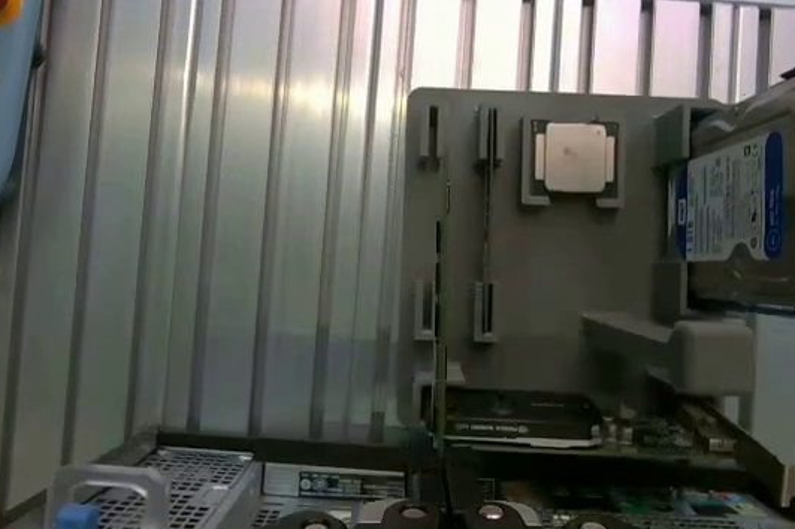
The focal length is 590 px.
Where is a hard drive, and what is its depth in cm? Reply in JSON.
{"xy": [774, 195], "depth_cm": 26.6}
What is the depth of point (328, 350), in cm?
38.0
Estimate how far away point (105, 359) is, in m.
0.379
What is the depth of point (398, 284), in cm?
38.2
